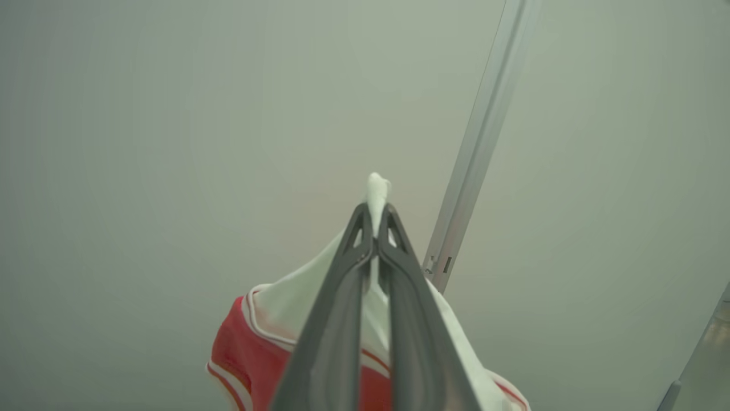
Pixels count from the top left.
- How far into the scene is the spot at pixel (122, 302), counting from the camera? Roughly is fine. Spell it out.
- sixteen inches
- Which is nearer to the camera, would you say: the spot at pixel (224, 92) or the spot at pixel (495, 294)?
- the spot at pixel (224, 92)
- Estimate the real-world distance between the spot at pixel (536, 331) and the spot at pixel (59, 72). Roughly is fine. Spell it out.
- thirty-two inches
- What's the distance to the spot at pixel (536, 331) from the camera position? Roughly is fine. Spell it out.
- twenty-one inches
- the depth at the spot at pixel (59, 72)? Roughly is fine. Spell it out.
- ten inches
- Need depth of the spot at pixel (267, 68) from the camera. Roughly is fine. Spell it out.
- thirteen inches
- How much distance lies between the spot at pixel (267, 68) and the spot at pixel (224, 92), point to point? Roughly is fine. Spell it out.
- two inches
